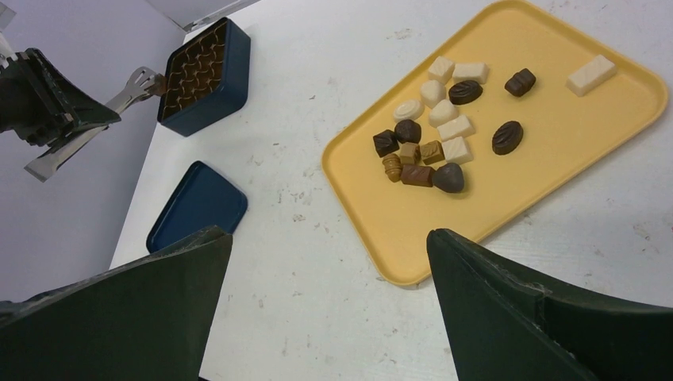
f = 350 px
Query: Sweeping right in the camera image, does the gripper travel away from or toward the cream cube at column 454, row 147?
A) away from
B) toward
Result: B
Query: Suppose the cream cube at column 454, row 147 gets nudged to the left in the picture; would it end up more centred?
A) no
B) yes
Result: B
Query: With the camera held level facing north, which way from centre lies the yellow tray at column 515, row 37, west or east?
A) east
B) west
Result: A
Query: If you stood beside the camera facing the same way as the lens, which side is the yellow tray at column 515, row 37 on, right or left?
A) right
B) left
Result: A
